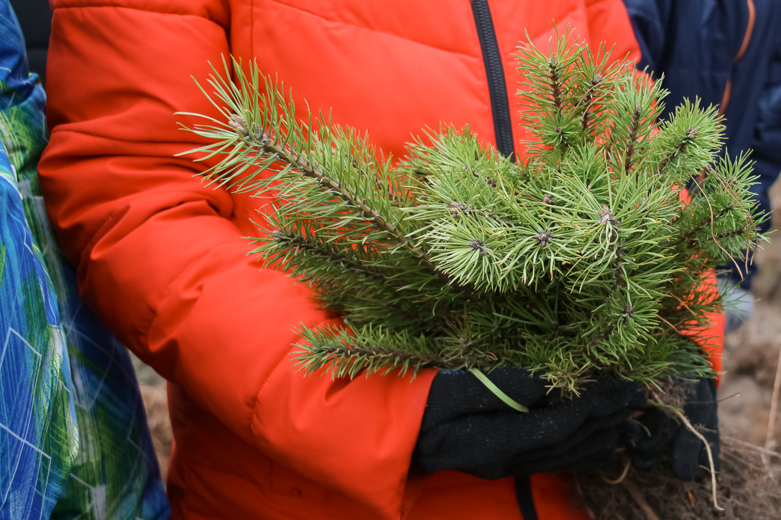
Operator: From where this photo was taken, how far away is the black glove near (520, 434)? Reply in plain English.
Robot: The range from the camera to the black glove near (520, 434) is 19.2 in.
